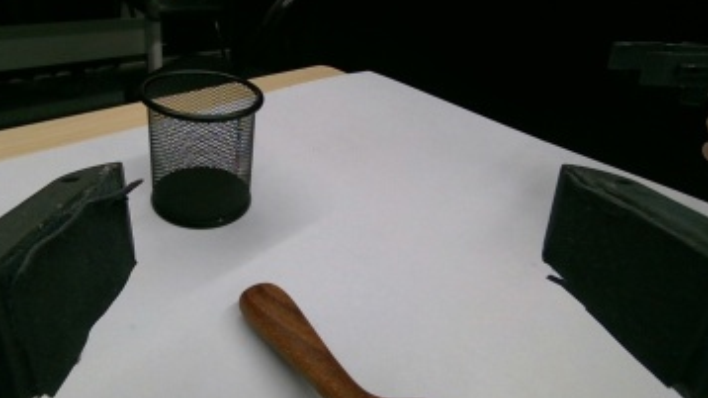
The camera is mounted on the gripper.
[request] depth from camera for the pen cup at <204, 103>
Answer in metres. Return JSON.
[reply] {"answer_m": 0.358}
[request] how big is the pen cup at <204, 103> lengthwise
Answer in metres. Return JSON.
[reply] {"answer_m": 0.126}
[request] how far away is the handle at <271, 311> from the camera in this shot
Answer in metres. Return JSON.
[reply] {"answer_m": 0.250}
